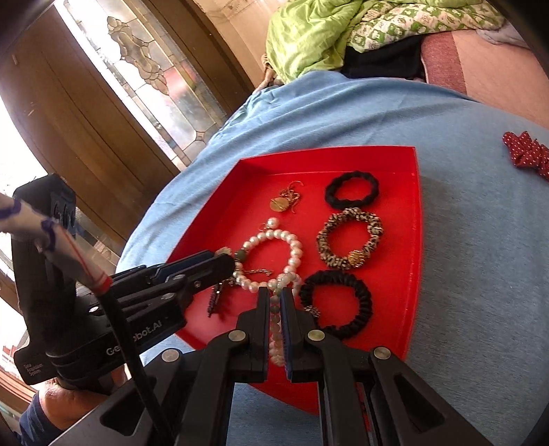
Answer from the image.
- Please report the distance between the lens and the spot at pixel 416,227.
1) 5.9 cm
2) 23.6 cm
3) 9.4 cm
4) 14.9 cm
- 4
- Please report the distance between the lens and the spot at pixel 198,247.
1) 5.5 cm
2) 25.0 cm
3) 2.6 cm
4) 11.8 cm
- 2
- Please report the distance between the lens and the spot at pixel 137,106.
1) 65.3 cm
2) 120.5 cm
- 1
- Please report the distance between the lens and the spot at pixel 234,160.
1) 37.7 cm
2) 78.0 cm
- 1
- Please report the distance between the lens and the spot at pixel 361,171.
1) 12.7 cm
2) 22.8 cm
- 2
